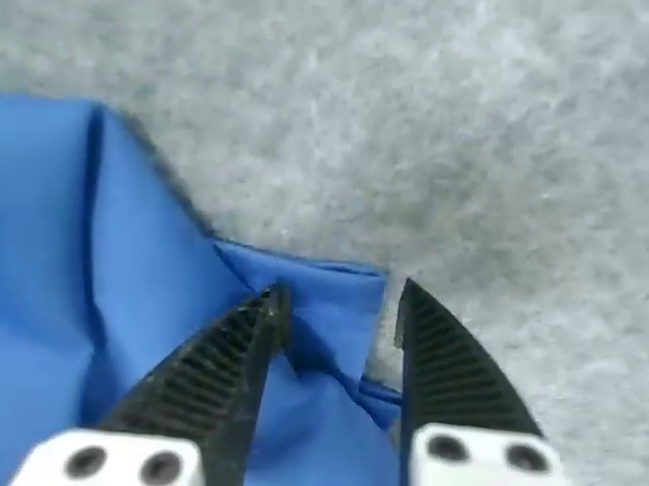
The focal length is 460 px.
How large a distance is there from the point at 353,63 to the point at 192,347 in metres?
0.070

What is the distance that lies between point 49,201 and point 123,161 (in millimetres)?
22

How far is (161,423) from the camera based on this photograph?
8.4 cm

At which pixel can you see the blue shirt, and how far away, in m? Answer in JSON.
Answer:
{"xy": [123, 274], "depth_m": 0.124}

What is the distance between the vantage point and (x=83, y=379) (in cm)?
13.1

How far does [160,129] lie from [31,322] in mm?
66

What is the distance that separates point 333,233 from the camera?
0.120 metres

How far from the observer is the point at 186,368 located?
97 millimetres

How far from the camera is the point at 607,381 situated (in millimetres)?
149

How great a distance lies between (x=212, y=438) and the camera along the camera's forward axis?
0.267 ft

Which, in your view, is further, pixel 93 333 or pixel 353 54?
pixel 93 333

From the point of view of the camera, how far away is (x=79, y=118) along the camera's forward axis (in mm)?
102

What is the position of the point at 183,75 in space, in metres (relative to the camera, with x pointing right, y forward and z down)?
(-0.029, 0.098, -0.035)

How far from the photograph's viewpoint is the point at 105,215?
11.7cm

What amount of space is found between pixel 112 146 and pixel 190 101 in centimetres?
2.2

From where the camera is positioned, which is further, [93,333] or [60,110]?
[93,333]

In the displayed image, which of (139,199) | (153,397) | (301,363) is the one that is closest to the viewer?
(153,397)

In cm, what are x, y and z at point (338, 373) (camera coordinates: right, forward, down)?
(0.6, 15.2, 4.5)
